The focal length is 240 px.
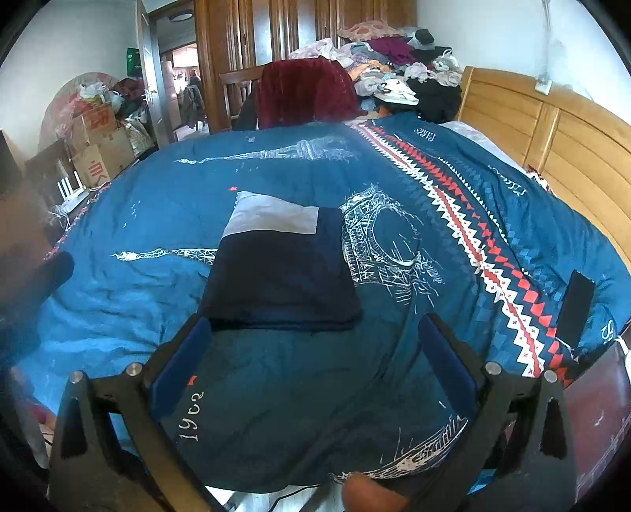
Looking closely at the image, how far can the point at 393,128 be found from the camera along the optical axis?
108.2cm

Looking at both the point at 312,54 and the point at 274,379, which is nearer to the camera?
the point at 274,379

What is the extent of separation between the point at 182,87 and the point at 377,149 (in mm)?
4822

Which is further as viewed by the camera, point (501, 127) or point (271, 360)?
point (501, 127)

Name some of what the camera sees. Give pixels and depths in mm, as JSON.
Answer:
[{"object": "blue printed quilt", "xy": [276, 394], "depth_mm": 269}]

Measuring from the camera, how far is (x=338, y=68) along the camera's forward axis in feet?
4.037

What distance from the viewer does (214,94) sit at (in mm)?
1655

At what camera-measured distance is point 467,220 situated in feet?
1.659

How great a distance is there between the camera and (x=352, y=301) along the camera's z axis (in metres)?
0.358

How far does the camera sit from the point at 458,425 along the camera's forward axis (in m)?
0.205

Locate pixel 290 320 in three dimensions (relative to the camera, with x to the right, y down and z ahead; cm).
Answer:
(-3.1, 10.4, 33.9)

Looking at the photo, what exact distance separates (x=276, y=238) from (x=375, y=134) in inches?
33.34

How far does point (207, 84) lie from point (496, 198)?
2.202 m

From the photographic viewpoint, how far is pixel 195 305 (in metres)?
0.380

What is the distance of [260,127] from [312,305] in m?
1.477

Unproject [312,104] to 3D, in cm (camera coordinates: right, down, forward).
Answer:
(0.6, -92.6, 134.6)

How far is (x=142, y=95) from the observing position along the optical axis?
148.5cm

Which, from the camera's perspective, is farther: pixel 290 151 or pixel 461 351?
pixel 290 151
